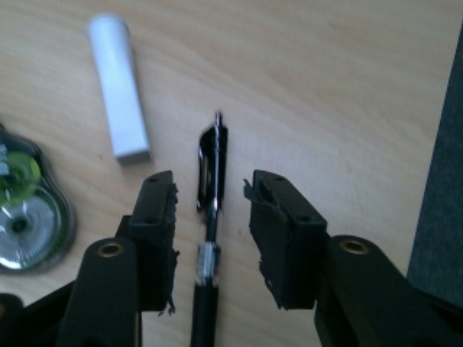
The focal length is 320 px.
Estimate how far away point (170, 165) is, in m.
0.18
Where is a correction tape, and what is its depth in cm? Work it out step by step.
Location: (23, 227)
Edges: (20, 270), (29, 140)
Size in pixels = √((29 - 20)² + (270 - 140)²) = 130 px
Actual size ≈ 7.0 cm
Depth = focal length × actual size / size in pixels = 320 × 7.0 / 130 = 17.2 cm
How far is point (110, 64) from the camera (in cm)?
17.9
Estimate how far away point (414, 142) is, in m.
0.18
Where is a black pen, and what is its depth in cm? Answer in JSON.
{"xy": [213, 140], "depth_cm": 18.4}
